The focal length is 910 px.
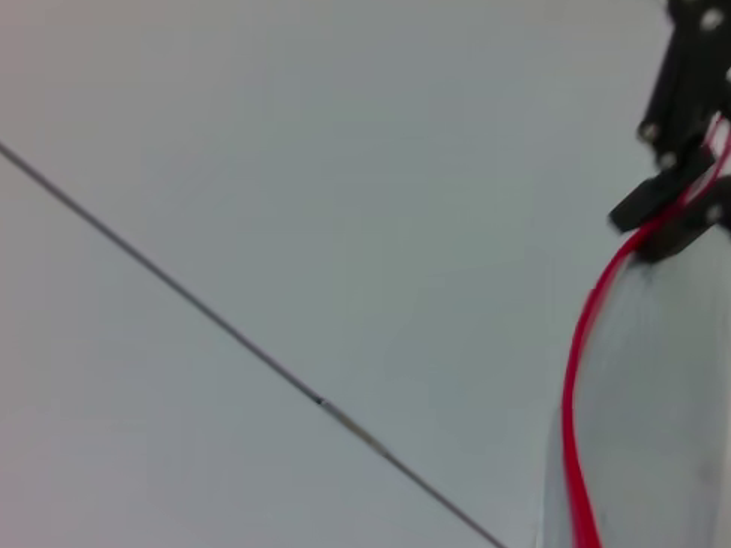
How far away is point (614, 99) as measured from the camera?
62.9cm

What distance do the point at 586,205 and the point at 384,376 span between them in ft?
0.680

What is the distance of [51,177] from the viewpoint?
1.192 ft

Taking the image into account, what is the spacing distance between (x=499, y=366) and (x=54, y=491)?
0.265 meters

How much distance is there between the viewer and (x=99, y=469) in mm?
362

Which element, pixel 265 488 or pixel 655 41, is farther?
pixel 655 41

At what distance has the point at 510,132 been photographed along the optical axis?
21.75 inches

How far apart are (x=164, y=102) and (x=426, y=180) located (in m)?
0.160

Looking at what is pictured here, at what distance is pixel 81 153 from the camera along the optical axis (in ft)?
1.222

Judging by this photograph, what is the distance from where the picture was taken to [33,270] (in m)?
0.354

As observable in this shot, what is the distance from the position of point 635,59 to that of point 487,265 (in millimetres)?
224

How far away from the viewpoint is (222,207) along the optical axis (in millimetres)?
413

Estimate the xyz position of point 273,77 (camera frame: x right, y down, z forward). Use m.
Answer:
(-0.044, -0.095, 0.440)

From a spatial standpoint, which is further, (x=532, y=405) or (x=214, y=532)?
(x=532, y=405)

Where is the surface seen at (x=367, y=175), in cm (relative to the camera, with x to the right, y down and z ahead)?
(0.1, -5.1, 47.4)

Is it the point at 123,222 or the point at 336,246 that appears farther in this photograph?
the point at 336,246

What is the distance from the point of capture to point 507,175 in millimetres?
546

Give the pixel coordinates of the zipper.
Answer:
(571, 425)
